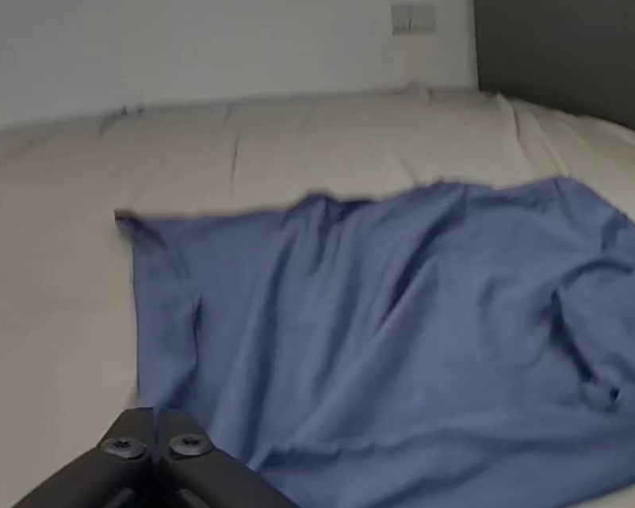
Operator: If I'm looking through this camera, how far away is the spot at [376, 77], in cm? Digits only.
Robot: 153.8
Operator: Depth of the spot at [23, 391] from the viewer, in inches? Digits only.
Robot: 10.9
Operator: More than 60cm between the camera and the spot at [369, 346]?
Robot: No
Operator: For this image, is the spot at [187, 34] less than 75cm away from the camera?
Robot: No
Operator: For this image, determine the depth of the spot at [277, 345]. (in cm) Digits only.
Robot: 34.7
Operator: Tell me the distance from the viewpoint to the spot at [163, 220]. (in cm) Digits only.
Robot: 54.2
